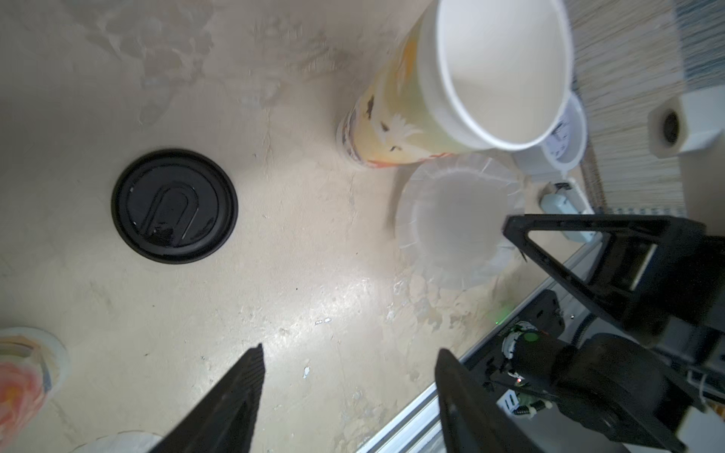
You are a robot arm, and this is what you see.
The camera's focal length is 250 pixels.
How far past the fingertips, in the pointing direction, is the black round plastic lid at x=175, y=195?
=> 11.9 cm from the fingertips.
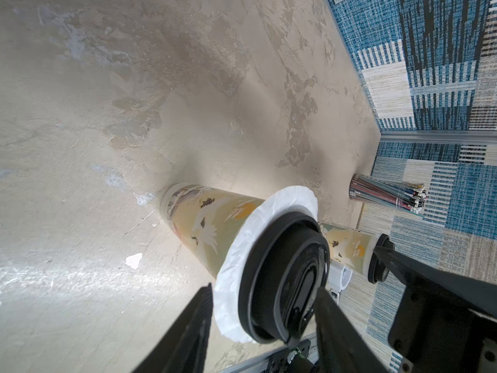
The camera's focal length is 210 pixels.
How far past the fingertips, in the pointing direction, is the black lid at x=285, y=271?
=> 2.5 cm from the fingertips.
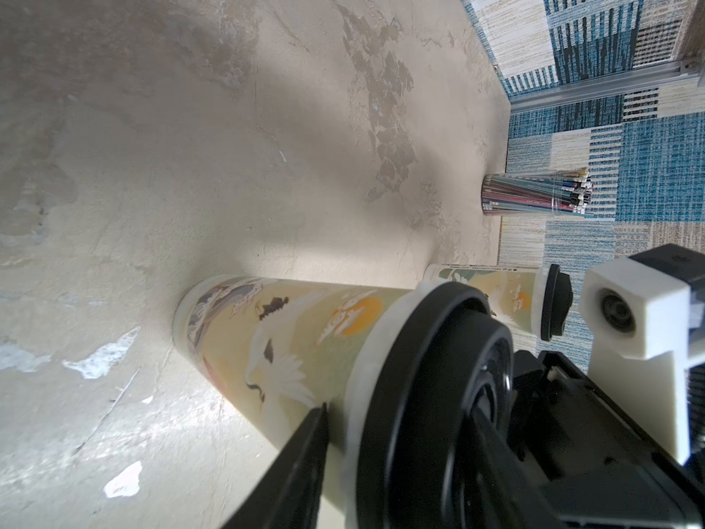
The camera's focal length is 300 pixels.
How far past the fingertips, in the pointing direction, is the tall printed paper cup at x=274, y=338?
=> 2.3 cm from the fingertips.
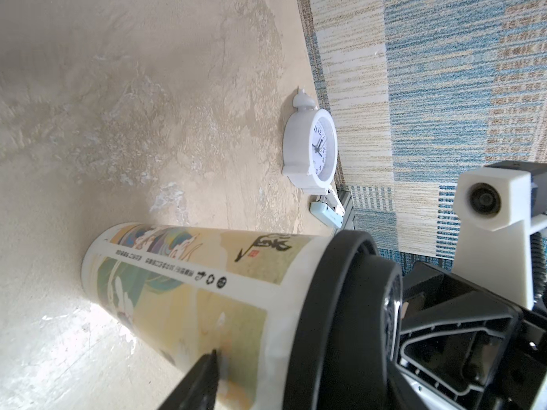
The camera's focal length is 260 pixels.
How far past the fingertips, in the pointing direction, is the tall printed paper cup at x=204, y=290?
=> 1.6 cm from the fingertips.
